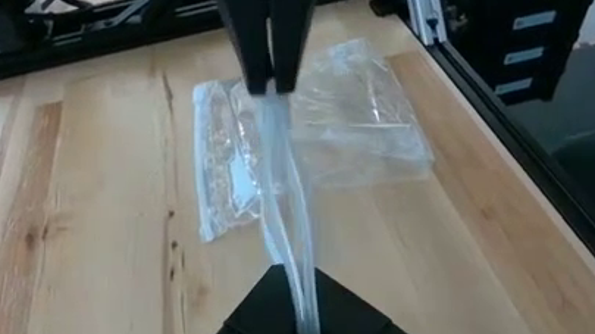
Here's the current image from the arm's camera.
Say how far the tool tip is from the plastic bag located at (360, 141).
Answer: approximately 24.8 cm
